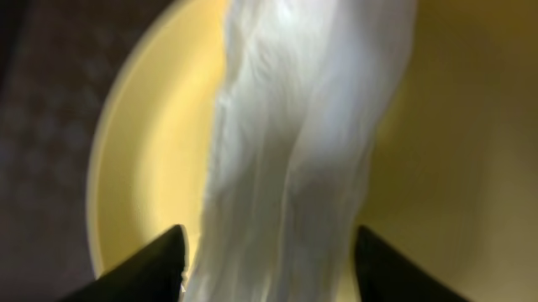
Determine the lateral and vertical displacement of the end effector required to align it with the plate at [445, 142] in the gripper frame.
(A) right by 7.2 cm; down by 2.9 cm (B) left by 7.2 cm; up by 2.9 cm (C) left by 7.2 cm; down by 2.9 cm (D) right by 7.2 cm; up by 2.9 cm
D
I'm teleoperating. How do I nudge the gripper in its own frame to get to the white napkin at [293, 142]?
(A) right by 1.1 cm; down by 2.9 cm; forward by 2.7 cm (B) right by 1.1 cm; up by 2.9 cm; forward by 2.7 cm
B
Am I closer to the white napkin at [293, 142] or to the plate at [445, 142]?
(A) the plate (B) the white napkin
B
